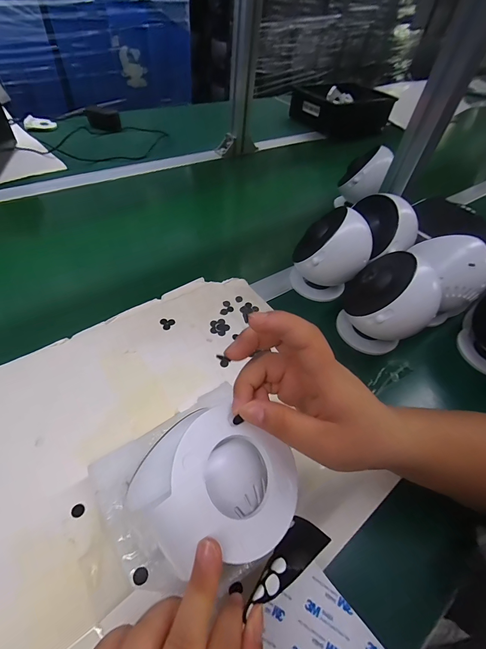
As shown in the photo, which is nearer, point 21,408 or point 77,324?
point 21,408

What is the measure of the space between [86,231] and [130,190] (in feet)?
0.714

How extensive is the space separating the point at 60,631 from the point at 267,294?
42.9 centimetres

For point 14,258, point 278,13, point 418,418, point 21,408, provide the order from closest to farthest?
point 418,418, point 21,408, point 14,258, point 278,13

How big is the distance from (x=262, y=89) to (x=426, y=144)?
114.0cm

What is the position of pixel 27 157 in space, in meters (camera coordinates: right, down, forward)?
(-0.457, -0.353, 0.667)

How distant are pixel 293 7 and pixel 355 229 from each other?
4.459ft

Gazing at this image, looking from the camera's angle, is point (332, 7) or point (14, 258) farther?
point (332, 7)

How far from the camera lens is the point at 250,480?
0.707 feet

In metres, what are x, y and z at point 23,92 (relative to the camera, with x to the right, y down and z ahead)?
(-0.589, -0.624, 0.844)

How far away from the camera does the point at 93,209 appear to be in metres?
1.104

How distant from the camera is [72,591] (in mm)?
238

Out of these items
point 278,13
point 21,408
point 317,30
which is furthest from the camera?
point 317,30

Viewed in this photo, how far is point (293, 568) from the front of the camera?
7.46 inches

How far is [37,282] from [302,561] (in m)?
1.229

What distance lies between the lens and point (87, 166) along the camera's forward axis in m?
0.690

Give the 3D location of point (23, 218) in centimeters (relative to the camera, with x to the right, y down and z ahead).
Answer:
(-72.0, -34.6, 103.2)

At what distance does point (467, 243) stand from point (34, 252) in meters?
1.219

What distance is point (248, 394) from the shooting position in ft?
0.668

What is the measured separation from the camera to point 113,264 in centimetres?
119.3

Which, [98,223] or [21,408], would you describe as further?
[98,223]

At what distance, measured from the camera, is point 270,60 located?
126.0cm

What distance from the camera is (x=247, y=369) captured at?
0.211 metres
